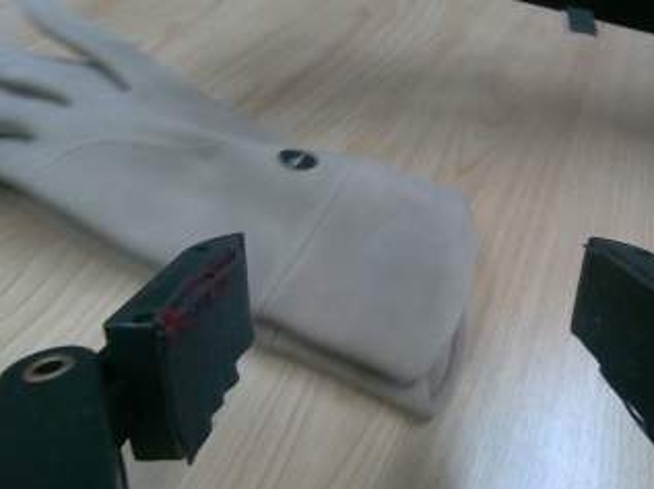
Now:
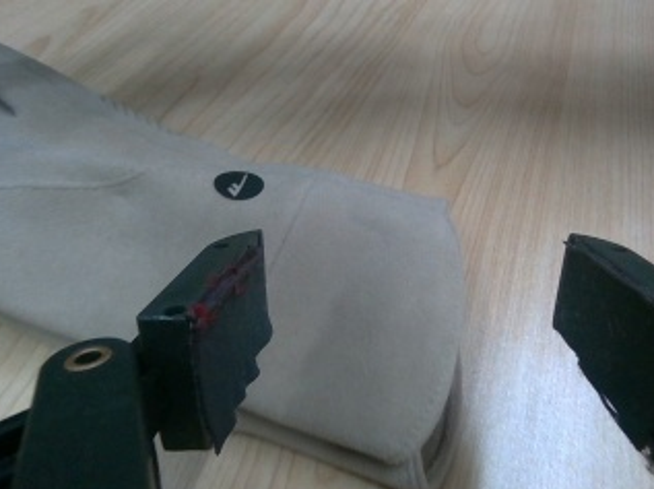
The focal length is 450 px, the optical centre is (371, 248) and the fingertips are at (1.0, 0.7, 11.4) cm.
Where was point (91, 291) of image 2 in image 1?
[175, 229]
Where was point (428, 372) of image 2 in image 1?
[438, 313]
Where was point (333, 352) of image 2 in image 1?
[364, 290]
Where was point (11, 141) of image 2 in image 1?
[126, 109]
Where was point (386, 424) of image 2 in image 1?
[401, 346]
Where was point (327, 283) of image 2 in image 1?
[363, 239]
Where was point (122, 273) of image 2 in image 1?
[200, 217]
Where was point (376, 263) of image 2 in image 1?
[404, 228]
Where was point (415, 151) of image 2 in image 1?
[442, 158]
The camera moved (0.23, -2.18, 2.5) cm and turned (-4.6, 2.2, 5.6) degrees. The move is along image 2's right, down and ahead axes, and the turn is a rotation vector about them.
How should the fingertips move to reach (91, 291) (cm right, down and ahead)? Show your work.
Same point in image 1: (175, 229)
Lens distortion: small
Corrected for the turn = (175, 229) rotated by (4.6, -2.2, -5.6) degrees = (150, 213)
Disparity in y = 213 - 291 = -78 px
Pixels from centre = 213 - 248 = -35 px
Depth = (focal length * move down - pixels from centre * move ahead) / disparity = (450 * (-2.18) - (-35) * 2.5) / (-78) = (-981 - (-87.5)) / (-78) = -893.5 / (-78) = 11.5 cm
Right of the camera = (x - centre x) * depth / focal length = (91 - 371) * 11.5 / 450 = -7.2 cm
Down from the camera = (y - centre y) * depth / focal length = (291 - 248) * 11.5 / 450 = 1.1 cm
Offset = (right, down, depth) - fingertips = (-7.2, 1.1, 11.5) - (1.0, 0.7, 11.4) = (-8.2, 0.4, 0.1) cm
Between the fingers? no
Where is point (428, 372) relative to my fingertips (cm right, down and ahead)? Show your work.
Same point in image 1: (438, 313)
Lens distortion: small
Corrected for the turn = (438, 313) rotated by (4.6, -2.2, -5.6) degrees = (424, 270)
Disparity in y = 270 - 372 = -102 px
Pixels from centre = 270 - 248 = 22 px
Depth = (focal length * move down - pixels from centre * move ahead) / disparity = (450 * (-2.18) - 22 * 2.5) / (-102) = (-981 - 55) / (-102) = -1036 / (-102) = 10.2 cm
Right of the camera = (x - centre x) * depth / focal length = (428 - 371) * 10.2 / 450 = 1.3 cm
Down from the camera = (y - centre y) * depth / focal length = (372 - 248) * 10.2 / 450 = 2.8 cm
Offset = (right, down, depth) - fingertips = (1.3, 2.8, 10.2) - (1.0, 0.7, 11.4) = (0.3, 2.1, -1.2) cm
Between the fingers? maybe
